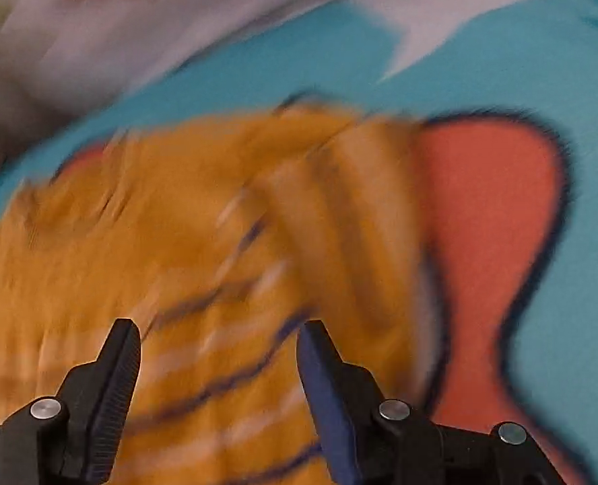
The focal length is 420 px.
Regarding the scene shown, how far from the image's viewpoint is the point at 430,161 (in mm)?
198

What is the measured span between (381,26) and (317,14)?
0.06 metres

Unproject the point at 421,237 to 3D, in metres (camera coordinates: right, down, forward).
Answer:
(0.057, -0.002, 0.185)

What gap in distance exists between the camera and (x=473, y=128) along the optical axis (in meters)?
0.19

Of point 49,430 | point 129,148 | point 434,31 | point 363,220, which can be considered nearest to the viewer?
point 49,430

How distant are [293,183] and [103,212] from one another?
14.2 centimetres

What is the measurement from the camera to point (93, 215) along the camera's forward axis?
0.26 m

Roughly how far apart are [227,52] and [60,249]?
7.81 inches

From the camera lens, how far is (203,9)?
10.36 inches

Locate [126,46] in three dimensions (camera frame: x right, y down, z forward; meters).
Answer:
(-0.135, -0.161, 0.288)

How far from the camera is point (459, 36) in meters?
0.21

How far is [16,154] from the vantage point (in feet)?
1.40

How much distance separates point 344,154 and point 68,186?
0.756 feet

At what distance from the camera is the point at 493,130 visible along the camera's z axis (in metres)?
0.19

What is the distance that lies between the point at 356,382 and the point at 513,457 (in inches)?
1.60

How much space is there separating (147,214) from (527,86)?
231mm

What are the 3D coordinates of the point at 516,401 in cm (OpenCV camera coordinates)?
(9.1, 6.3, 14.2)

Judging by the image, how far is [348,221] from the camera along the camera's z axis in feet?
0.61

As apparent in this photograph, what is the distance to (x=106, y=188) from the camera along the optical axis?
10.66 inches

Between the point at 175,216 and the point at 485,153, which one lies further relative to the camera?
the point at 175,216

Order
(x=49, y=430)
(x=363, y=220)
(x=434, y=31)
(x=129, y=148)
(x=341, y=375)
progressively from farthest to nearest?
1. (x=129, y=148)
2. (x=434, y=31)
3. (x=363, y=220)
4. (x=341, y=375)
5. (x=49, y=430)

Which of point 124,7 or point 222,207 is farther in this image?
point 124,7

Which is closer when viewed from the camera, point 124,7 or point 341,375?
point 341,375
